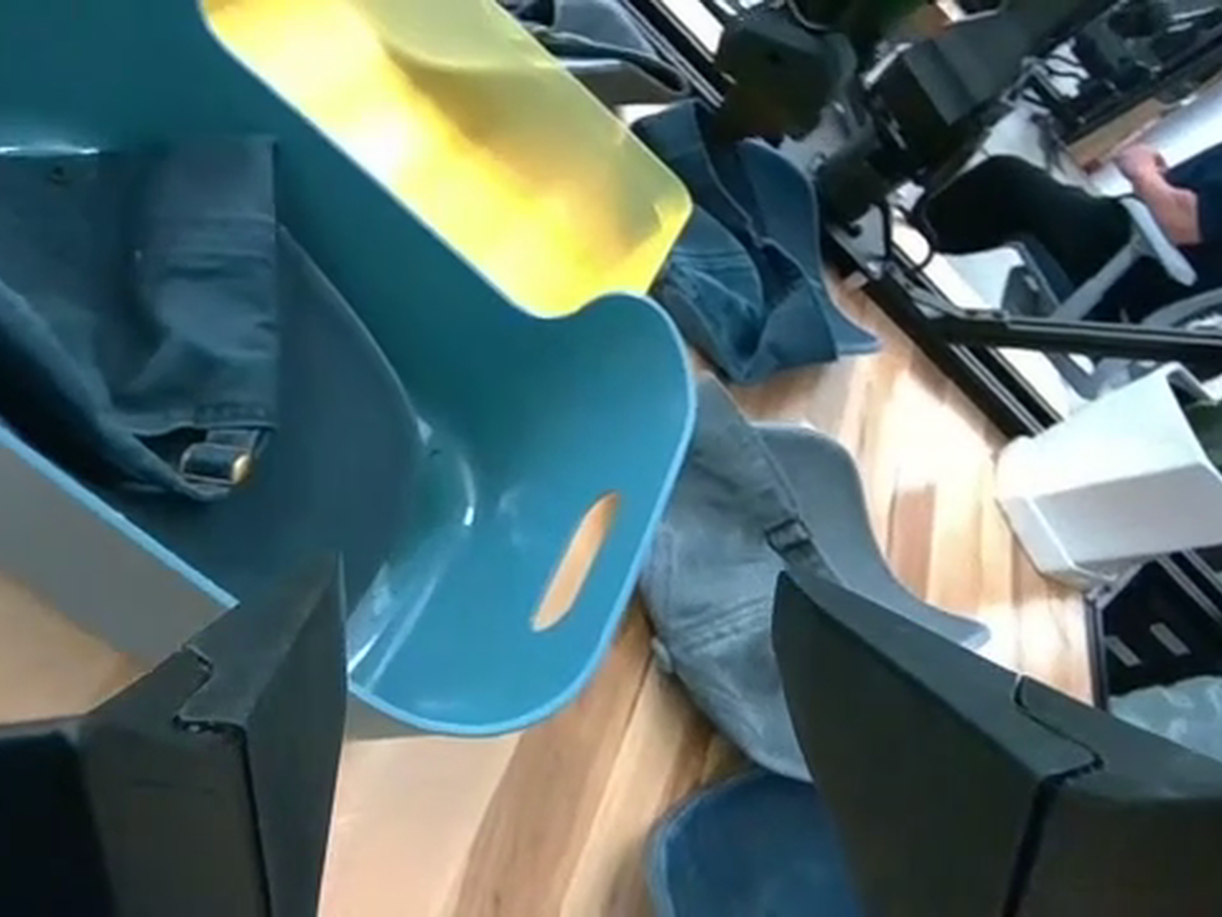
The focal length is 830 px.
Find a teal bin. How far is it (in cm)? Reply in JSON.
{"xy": [507, 416], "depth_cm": 34.3}
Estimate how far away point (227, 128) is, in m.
0.309
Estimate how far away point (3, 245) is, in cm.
27.6
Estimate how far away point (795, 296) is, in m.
0.520
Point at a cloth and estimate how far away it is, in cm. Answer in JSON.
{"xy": [739, 291], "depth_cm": 55.2}
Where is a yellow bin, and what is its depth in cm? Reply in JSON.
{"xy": [418, 77], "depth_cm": 47.4}
